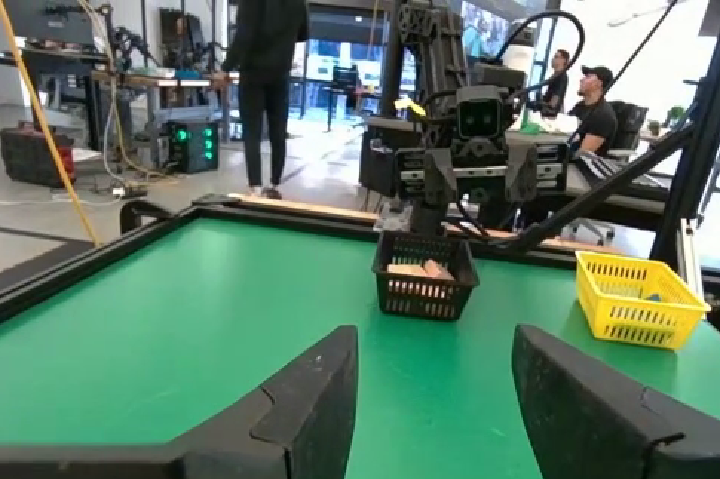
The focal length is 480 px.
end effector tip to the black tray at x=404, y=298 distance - 39.5 centimeters
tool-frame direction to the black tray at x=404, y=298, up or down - down
